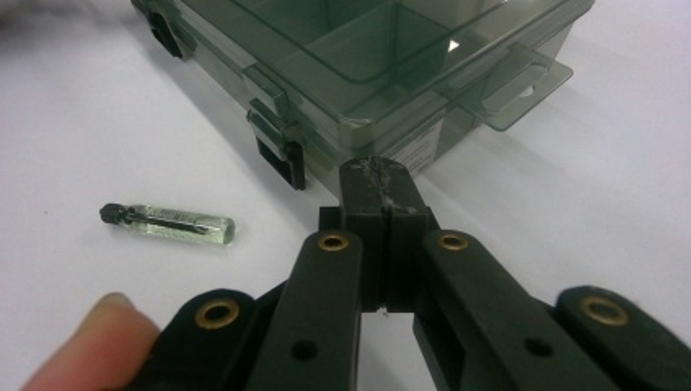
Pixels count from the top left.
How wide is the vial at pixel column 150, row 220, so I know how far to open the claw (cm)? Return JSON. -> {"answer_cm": 1.0}
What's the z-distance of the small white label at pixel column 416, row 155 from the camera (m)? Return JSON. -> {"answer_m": 0.127}
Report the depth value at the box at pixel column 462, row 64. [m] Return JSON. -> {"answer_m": 0.111}
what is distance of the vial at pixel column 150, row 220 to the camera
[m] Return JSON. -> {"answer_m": 0.131}
